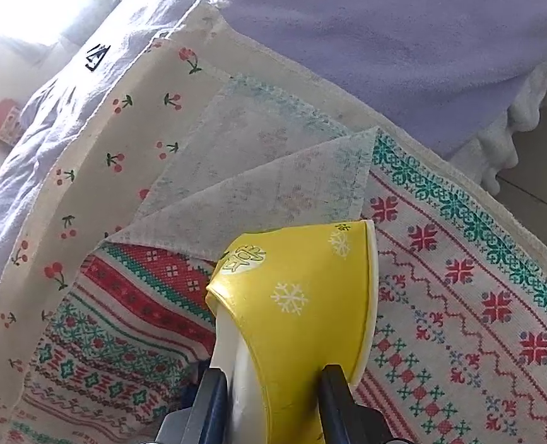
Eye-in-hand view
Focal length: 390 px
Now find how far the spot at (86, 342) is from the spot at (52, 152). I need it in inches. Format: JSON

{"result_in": 5.5}

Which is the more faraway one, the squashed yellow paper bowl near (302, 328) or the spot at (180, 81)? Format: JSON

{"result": "spot at (180, 81)"}

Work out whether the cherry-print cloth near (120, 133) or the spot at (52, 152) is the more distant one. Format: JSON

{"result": "spot at (52, 152)"}

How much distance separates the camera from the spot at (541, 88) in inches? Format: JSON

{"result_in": 11.8}

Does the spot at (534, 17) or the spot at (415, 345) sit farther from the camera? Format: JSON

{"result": "spot at (534, 17)"}

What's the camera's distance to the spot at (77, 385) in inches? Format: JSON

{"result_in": 8.5}

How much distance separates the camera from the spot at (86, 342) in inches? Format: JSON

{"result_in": 8.2}

